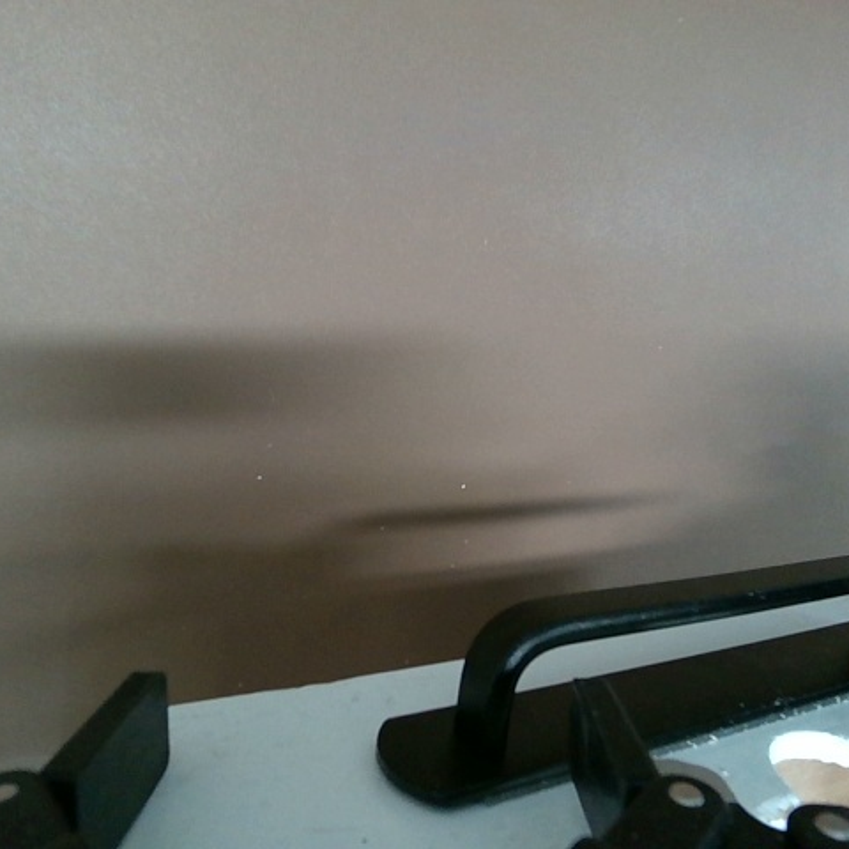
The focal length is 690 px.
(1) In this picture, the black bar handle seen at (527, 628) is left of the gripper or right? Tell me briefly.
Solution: right
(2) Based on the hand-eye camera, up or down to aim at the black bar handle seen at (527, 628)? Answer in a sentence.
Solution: Go up.
